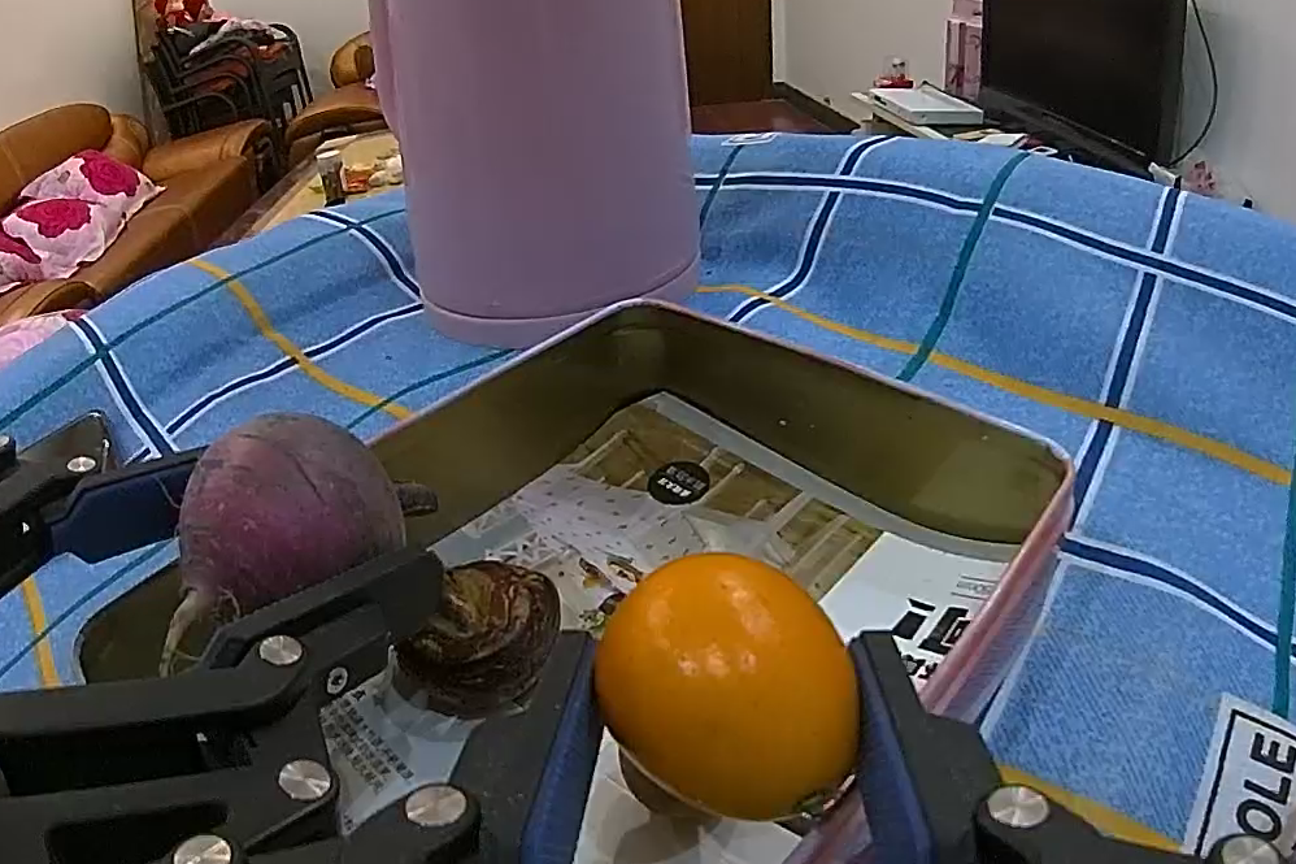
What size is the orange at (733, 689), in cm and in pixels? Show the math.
Physical span ≈ 3.2 cm
Opposite edges: (647, 771), (819, 608)
Apparent span = √((819 − 647)² + (771 − 608)²) = 237 px
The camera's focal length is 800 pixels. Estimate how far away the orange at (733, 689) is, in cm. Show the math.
Depth = focal length × physical span / apparent span = 800 × 3.2 / 237 = 10.8 cm
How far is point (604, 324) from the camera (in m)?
0.246
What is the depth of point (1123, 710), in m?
0.170
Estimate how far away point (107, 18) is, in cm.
272.3
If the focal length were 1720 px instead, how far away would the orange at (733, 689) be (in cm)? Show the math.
Depth = focal length × physical span / apparent span = 1720 × 3.2 / 237 = 23.2 cm
